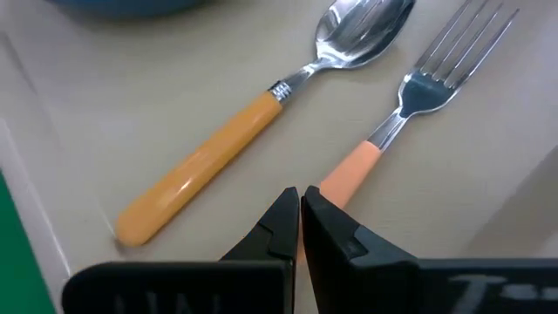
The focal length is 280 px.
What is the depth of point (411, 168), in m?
0.135
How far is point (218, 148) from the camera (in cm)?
14.4
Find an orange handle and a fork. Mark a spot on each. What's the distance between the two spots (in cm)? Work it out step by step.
Orange handle: pixel (150, 212), depth ≈ 13.7 cm
Fork: pixel (429, 90), depth ≈ 14.6 cm
Difference across the image ≈ 15.4 cm
Depth difference = 14.6 - 13.7 = 0.9 cm
Straight-line distance = √(difference across the image² + depth difference²) = √(15.4² + 0.9²) = 15.4 cm
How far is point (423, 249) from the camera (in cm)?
12.1
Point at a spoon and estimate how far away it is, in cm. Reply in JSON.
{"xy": [361, 23], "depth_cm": 16.4}
